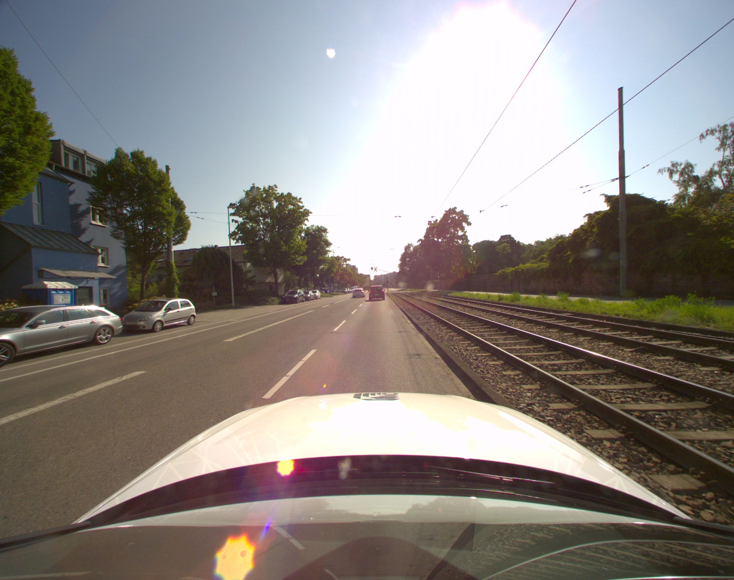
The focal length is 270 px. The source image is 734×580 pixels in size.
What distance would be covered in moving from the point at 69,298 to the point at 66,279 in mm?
2493

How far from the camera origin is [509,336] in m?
7.70

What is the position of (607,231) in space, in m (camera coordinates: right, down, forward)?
(14.50, -3.44, 16.91)

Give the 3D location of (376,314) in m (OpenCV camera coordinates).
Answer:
(0.21, 1.35, 14.45)

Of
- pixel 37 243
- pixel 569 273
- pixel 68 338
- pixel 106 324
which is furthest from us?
pixel 569 273

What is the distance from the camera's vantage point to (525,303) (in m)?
15.1

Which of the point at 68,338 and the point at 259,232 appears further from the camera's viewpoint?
the point at 259,232

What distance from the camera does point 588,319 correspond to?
9.29 meters

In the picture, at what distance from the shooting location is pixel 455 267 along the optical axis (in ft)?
193

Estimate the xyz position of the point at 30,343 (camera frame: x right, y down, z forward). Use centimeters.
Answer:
(-993, 157, 798)

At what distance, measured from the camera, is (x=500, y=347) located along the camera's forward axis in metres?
5.67

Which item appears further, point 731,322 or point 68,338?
point 68,338

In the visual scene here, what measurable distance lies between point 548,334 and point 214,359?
27.4 feet

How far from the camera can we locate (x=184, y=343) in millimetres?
8139

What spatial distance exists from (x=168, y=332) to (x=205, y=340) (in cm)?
580

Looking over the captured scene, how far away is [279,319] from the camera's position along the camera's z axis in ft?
43.3

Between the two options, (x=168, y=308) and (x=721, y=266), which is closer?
(x=721, y=266)

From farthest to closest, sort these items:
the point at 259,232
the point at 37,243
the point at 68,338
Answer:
the point at 259,232
the point at 37,243
the point at 68,338

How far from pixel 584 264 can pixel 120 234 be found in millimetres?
30523

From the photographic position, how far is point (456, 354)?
5.37 m

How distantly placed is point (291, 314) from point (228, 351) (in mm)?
9119

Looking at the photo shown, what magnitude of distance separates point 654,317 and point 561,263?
14.7m

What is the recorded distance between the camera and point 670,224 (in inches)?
557
